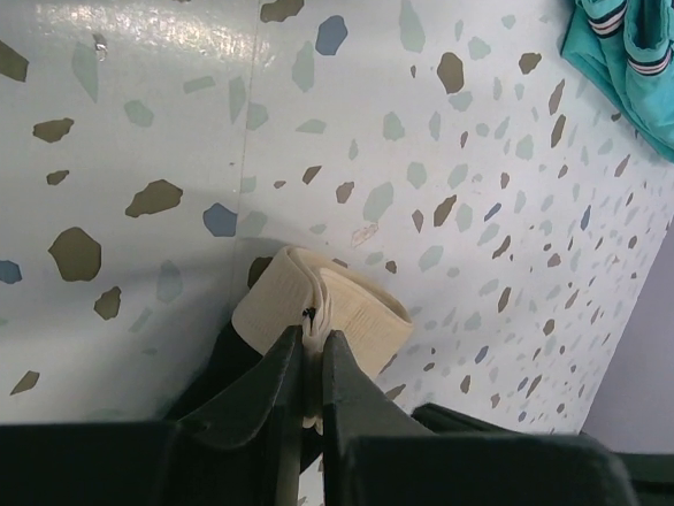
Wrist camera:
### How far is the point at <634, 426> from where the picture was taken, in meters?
~0.571 m

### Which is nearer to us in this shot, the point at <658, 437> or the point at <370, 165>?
the point at <370, 165>

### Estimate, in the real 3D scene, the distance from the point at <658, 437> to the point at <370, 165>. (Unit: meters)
~0.588 m

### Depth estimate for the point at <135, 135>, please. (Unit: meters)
~0.143 m

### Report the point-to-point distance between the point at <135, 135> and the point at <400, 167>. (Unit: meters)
~0.120 m

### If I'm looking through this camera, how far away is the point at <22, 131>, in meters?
~0.126 m

